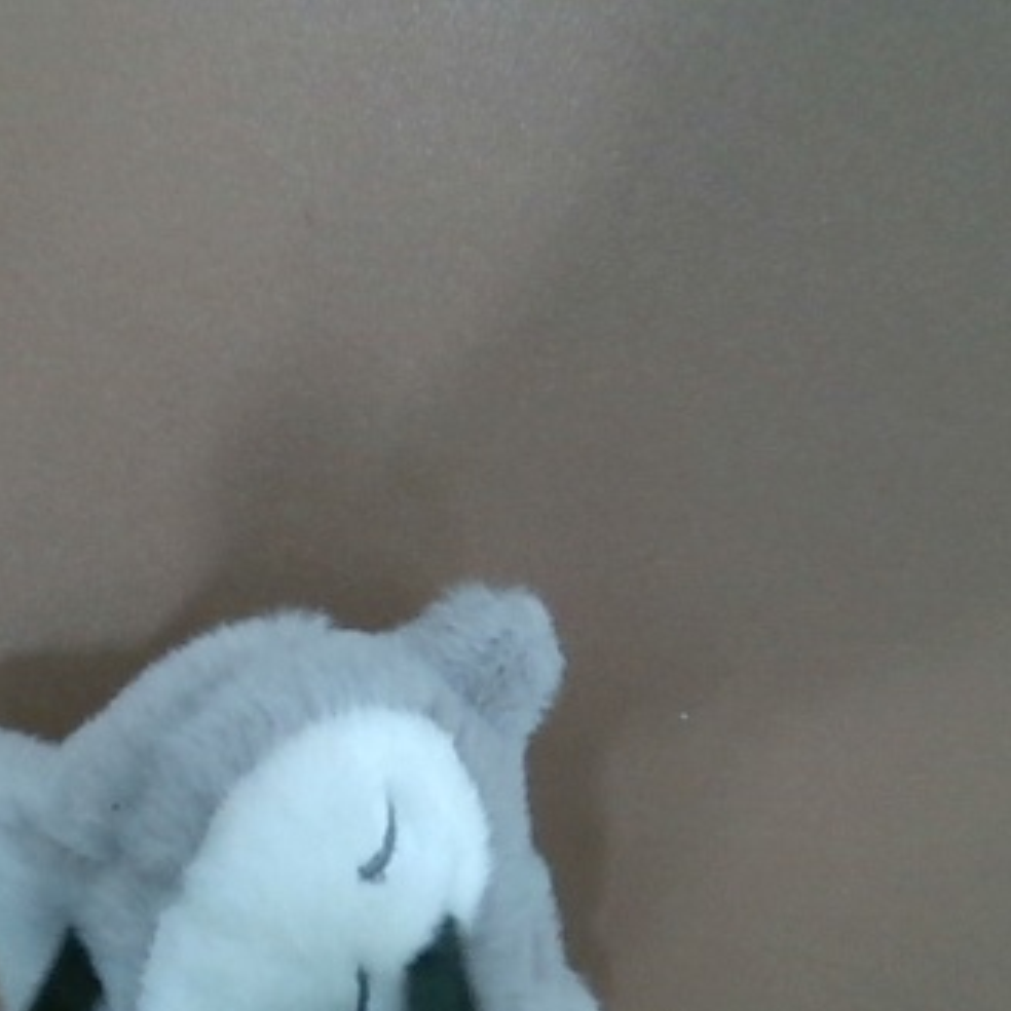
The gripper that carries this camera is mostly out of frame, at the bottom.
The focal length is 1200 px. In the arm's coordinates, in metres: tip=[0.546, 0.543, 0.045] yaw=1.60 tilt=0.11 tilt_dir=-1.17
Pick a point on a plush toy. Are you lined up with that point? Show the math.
Plush toy: at (272, 880)
Going straight down, the gripper lands at: (261, 978)
Error right in the image ≈ 0.006 m
Error up in the image ≈ 0.026 m
Image right, in the arm's axes = (cos(yaw), sin(yaw)) = (cos(1.60), sin(1.60)) = (-0.029, 1.000)
Image up, in the arm's axes = (-sin(yaw), cos(yaw)) = (-1.000, -0.029)
Move = error right × image right + error up × image up = 0.006 × (-0.029, 1.000) + 0.026 × (-1.000, -0.029) = (-0.026, 0.005) m
Target = tip + move = (0.546, 0.543) + (-0.026, 0.005) = (0.520, 0.548) m
Length of the move = √((-0.026)² + 0.005²) = 0.026 m
Lined up (within 0.02 m)? 0.026 ≥ 0.02, so no
